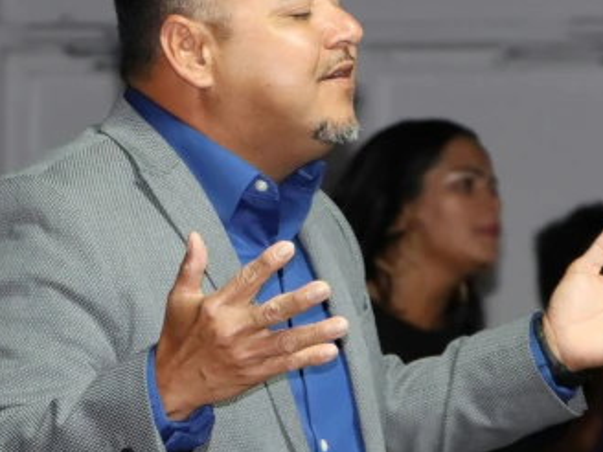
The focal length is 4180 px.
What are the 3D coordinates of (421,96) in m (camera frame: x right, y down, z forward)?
(0.36, -0.39, 12.47)

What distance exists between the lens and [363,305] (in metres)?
4.52

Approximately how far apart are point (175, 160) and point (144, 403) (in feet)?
2.31

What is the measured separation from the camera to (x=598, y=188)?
1219 cm

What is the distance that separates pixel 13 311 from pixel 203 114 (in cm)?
58

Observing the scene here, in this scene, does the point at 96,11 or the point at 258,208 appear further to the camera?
the point at 96,11

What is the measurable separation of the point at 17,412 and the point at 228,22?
78 centimetres

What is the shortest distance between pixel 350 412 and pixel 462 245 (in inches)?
108

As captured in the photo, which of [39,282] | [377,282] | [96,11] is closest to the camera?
[39,282]

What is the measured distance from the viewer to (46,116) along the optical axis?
12.9 m

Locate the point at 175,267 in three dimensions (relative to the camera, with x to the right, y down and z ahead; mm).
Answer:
(-121, 40, 4008)

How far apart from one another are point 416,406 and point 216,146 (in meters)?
0.40

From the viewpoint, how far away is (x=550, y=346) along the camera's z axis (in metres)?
4.33

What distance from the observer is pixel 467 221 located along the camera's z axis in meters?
6.99

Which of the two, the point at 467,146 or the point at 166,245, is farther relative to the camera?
the point at 467,146

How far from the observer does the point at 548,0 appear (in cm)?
1225

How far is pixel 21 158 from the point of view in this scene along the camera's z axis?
12945mm

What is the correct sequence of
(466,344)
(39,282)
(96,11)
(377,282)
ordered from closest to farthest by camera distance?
1. (39,282)
2. (466,344)
3. (377,282)
4. (96,11)

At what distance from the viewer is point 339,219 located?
4745mm

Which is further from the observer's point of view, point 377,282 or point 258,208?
point 377,282

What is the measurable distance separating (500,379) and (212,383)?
0.89 metres

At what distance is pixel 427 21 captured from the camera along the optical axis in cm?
1243

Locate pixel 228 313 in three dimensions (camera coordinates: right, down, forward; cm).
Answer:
(-6, 7, 347)
